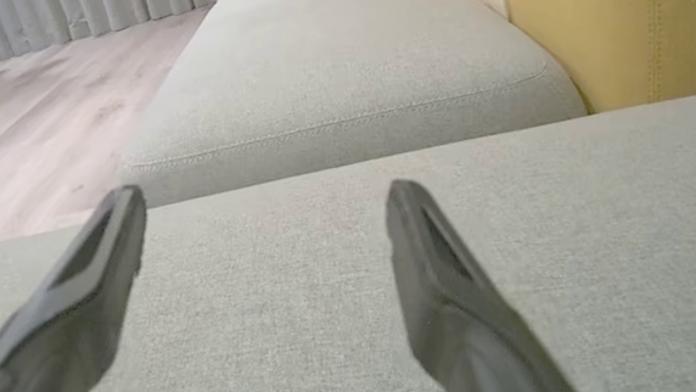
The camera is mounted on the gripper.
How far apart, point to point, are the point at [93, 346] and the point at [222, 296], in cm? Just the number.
26.9

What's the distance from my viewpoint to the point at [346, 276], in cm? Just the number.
33.9

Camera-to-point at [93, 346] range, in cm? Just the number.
7.8

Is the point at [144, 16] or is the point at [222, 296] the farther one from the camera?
point at [144, 16]

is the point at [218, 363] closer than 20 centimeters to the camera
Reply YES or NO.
NO

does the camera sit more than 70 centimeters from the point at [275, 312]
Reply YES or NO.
NO

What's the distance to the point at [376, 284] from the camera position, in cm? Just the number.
32.9

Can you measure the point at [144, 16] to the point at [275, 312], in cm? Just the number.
383.1

